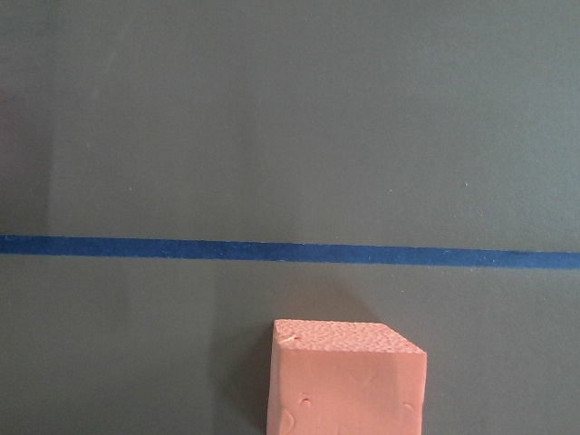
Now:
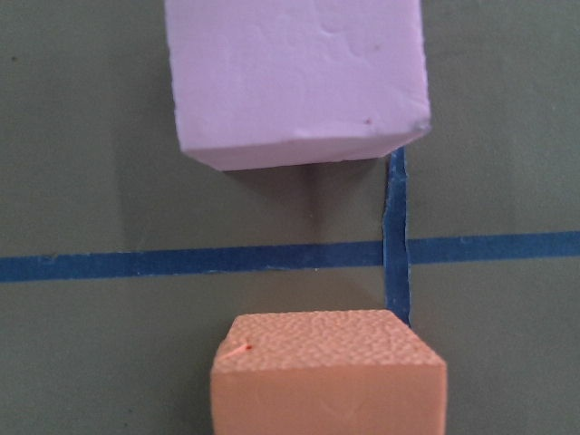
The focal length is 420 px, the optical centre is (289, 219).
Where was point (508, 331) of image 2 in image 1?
[35, 310]
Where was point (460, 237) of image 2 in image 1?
[4, 235]
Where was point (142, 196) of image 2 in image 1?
out of view
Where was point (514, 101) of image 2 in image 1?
[57, 138]
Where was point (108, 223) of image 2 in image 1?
out of view
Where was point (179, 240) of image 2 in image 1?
out of view
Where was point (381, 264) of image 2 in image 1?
out of view
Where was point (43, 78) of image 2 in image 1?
out of view
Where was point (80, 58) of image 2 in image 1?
out of view
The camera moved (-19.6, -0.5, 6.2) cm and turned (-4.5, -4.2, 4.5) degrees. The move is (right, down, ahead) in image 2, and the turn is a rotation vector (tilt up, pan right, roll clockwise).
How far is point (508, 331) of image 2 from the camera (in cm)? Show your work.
Match in image 1: (35, 310)
Lens distortion: small
Without the rotation = (35, 310) rotated by (4.5, 4.2, -4.5) degrees = (85, 290)
Shift in x = 85 - 508 = -423 px
Pixels from centre = 85 - 289 = -204 px
Depth = (focal length × move right - pixels from centre × move ahead) / shift = (420 × (-19.6) - (-204) × 6.2) / (-423) = (-8232 - (-1264.8)) / (-423) = -6967.2 / (-423) = 16.5 cm
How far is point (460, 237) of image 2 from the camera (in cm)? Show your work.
Match in image 1: (4, 235)
Lens distortion: small
Without the rotation = (4, 235) rotated by (4.5, 4.2, -4.5) degrees = (48, 222)
Shift in x = 48 - 460 = -412 px
Pixels from centre = 48 - 289 = -241 px
Depth = (focal length × move right - pixels from centre × move ahead) / shift = (420 × (-19.6) - (-241) × 6.2) / (-412) = (-8232 - (-1494.2)) / (-412) = -6737.8 / (-412) = 16.4 cm
